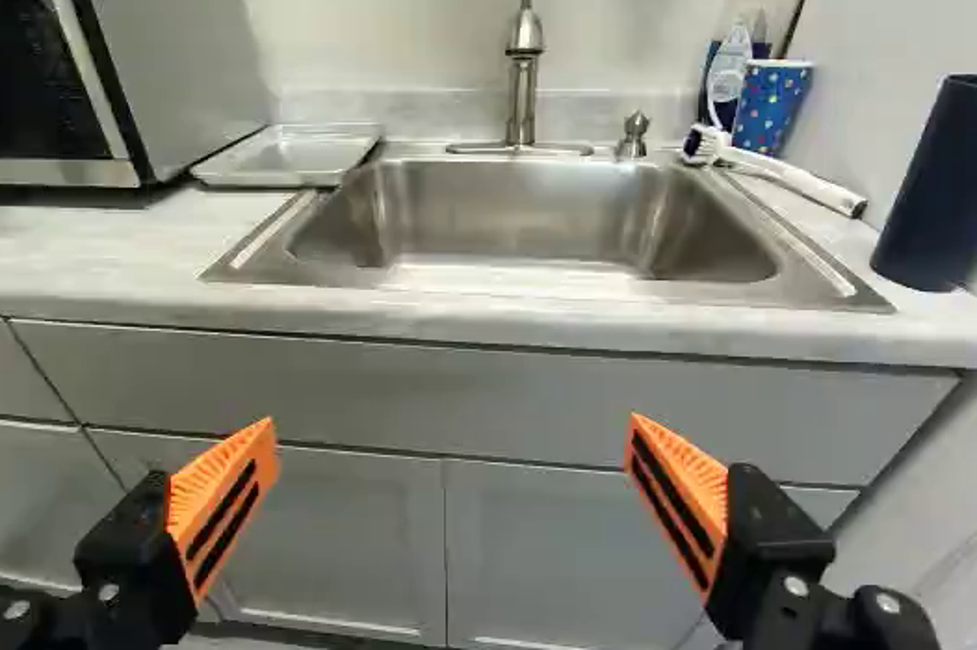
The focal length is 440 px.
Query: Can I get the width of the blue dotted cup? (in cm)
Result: 8.2 centimetres
